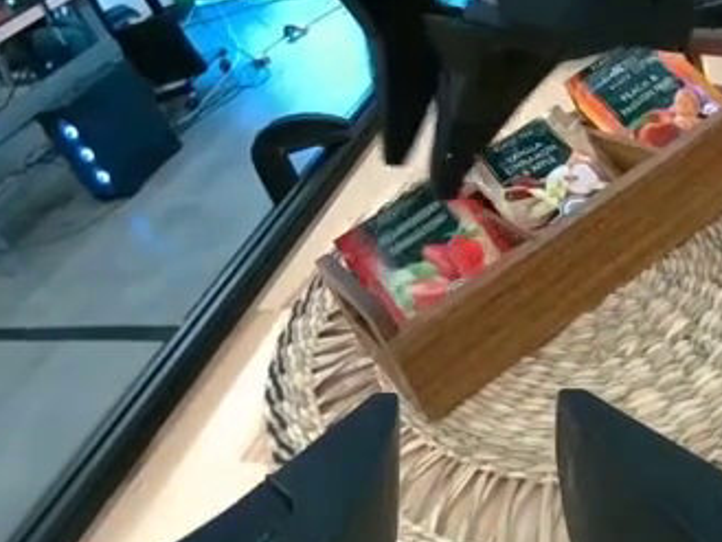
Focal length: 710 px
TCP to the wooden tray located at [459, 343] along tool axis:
19.3 centimeters
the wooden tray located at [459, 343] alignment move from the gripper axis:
right: 0.8 centimeters, then down: 6.8 centimeters
